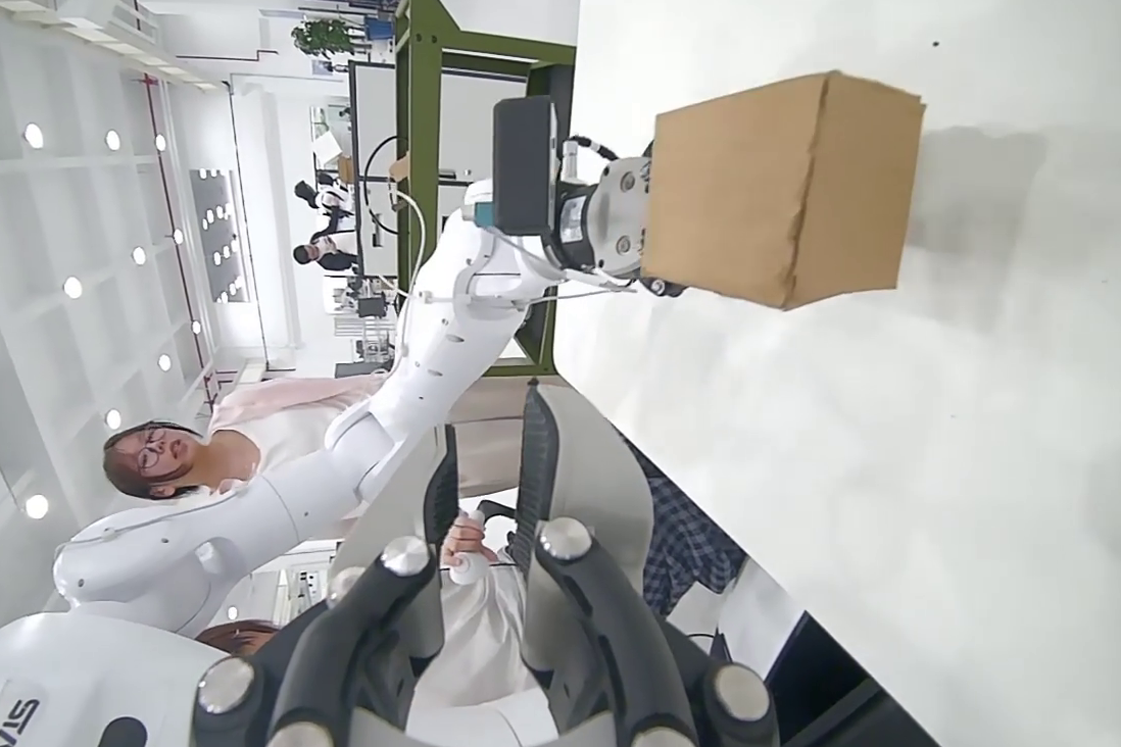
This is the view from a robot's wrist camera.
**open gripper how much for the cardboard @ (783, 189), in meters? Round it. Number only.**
0.11

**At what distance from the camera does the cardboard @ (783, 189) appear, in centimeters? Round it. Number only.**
18

